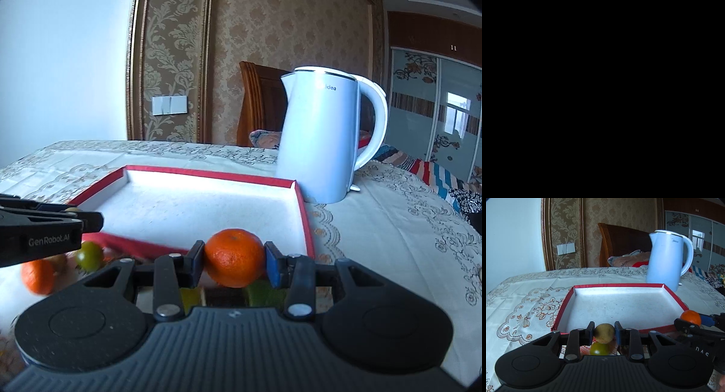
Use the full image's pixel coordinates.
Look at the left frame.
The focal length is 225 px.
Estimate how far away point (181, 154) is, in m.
0.569
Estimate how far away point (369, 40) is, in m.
1.823
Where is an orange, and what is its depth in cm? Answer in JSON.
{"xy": [235, 256], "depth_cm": 11.9}
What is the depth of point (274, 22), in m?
1.159
